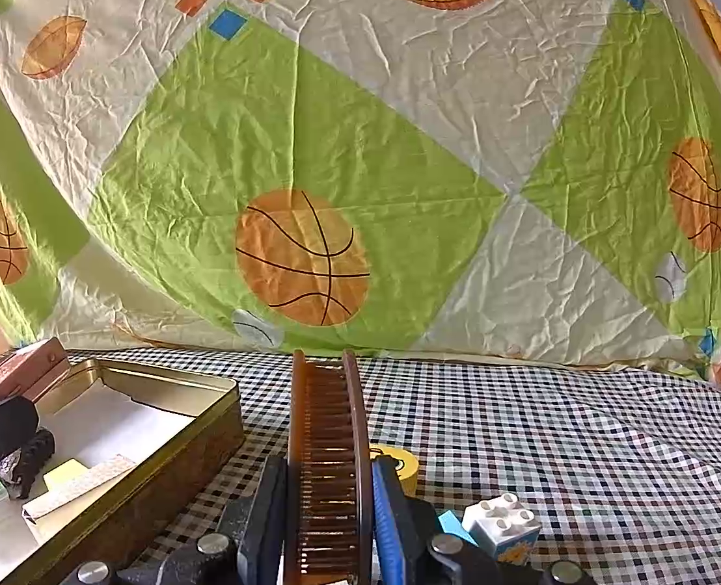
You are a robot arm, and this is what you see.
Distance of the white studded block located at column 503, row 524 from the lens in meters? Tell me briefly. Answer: 0.164 m.
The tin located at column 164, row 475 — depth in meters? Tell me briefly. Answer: Approximately 0.202 m.
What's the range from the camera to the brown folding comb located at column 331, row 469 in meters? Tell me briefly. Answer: It's about 0.107 m away.
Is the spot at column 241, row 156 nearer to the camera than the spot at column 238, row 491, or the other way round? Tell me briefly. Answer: Going with the spot at column 238, row 491.
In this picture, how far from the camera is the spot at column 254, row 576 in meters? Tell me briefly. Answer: The spot at column 254, row 576 sits about 0.059 m away.
